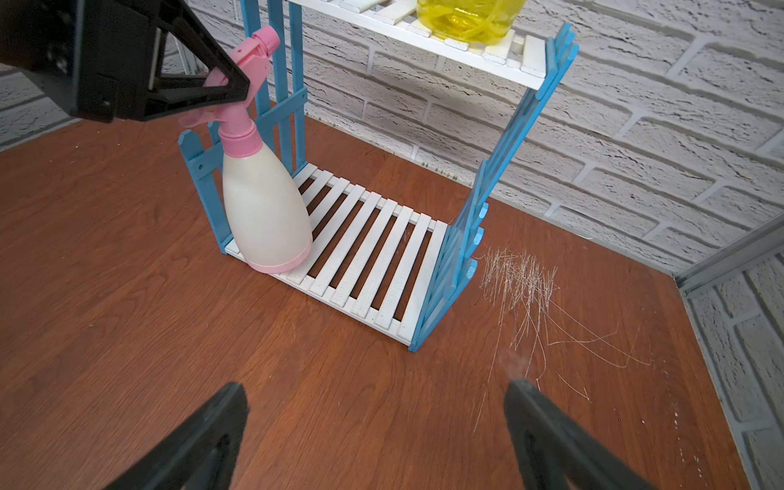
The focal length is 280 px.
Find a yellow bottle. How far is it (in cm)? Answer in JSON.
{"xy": [469, 21], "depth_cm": 22.1}
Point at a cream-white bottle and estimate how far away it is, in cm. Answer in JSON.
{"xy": [262, 199], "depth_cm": 28.6}
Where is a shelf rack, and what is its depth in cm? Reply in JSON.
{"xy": [532, 62], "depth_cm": 22.6}
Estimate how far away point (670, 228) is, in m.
0.51
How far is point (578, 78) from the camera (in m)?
0.43
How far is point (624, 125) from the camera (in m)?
0.45
